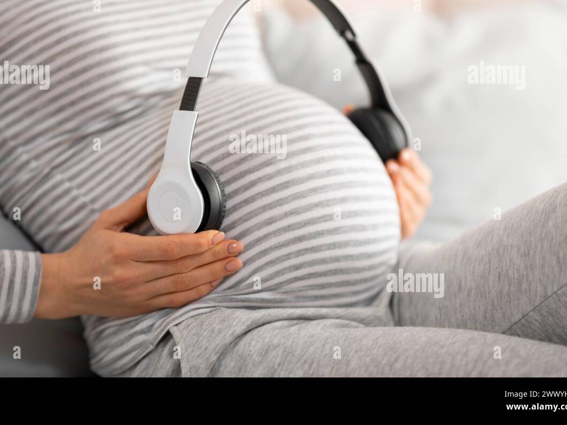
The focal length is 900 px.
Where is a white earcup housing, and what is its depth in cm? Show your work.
Location: (176, 182)
Opposite edges: (172, 233), (181, 111)
Size in the image = sqrt((181 - 172)^2 + (233 - 111)^2) = 122 px
Physical size: about 7.4 cm
Depth = focal length * physical size / size in the image = 900 * 7.4 / 122 = 54.6 cm
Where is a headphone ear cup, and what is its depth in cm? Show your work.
Location: (210, 196)
Opposite edges: (203, 163), (216, 229)
Size in the image = sqrt((216 - 203)^2 + (229 - 163)^2) = 67 px
Physical size: about 4.1 cm
Depth = focal length * physical size / size in the image = 900 * 4.1 / 67 = 55.1 cm
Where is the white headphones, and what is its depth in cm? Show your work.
Location: (197, 180)
Opposite edges: (147, 197), (357, 43)
Size in the image = sqrt((357 - 147)^2 + (197 - 43)^2) = 260 px
Physical size: about 16.0 cm
Depth = focal length * physical size / size in the image = 900 * 16.0 / 260 = 55.4 cm
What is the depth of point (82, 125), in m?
0.657
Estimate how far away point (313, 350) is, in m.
0.528
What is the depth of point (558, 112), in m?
0.826
